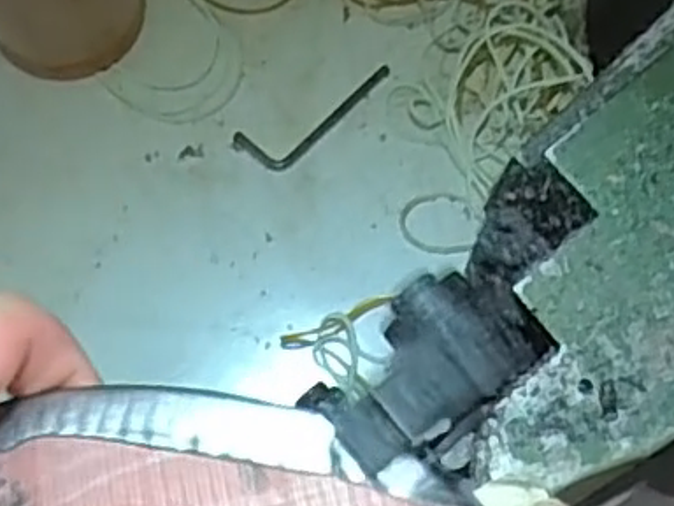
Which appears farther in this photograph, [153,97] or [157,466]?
[153,97]

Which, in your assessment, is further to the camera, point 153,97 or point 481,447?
point 153,97

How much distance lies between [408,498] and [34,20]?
0.959ft

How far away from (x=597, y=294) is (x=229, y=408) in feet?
0.26

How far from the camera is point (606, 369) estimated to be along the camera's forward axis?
0.20 m

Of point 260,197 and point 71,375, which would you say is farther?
point 260,197

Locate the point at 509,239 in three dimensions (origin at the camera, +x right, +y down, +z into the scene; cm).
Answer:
(4.0, -0.3, 23.3)

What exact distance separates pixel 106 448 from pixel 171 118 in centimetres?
23.4

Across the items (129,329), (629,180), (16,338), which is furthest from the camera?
(129,329)

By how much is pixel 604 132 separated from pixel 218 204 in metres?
0.21

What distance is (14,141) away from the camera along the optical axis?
402 mm

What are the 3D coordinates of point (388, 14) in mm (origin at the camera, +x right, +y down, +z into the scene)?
(22, -100, 417)

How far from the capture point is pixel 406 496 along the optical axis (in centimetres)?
18.7

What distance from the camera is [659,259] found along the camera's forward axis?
0.21 metres

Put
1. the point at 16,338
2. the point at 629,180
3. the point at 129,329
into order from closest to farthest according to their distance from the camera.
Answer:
the point at 16,338 → the point at 629,180 → the point at 129,329

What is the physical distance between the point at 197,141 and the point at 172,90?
0.03 metres

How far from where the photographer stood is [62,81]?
0.41 meters

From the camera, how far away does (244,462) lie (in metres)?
0.19

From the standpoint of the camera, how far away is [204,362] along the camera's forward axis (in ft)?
1.26

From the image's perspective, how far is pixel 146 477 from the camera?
0.19 metres

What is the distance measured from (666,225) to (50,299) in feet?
0.83

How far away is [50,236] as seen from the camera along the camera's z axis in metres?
0.39

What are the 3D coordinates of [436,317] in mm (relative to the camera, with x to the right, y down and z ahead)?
(21, 13, 206)
